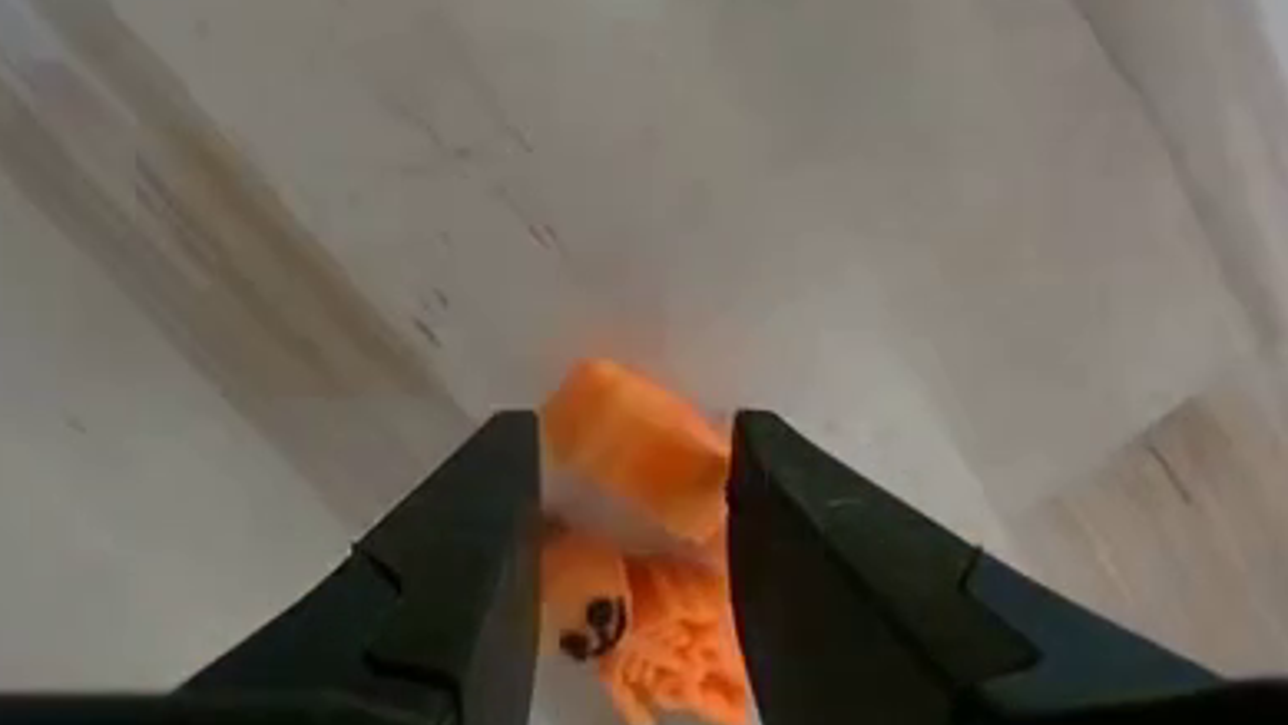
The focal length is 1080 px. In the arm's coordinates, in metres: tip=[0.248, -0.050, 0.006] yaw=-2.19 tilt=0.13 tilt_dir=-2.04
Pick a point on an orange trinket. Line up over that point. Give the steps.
Orange trinket: pixel (627, 481)
Where the gripper would land: (643, 442)
Error right in the image: about -0.002 m
Error up in the image: about -0.005 m
Image right, in the arm's axes = (cos(yaw), sin(yaw)) = (cos(-2.19), sin(-2.19)) = (-0.580, -0.814)
Image up, in the arm's axes = (-sin(yaw), cos(yaw)) = (0.814, -0.580)
Move = error right * image right + error up * image up = -0.002 * (-0.580, -0.814) + (-0.005) * (0.814, -0.580) = (-0.003, 0.005) m
Target = tip + move = (0.248, -0.050) + (-0.003, 0.005) = (0.245, -0.045) m
Distance to move = sqrt((-0.003)^2 + 0.005^2) = 0.006 m
Lined up before the move (within 0.02 m)? 0.006 < 0.02, so yes
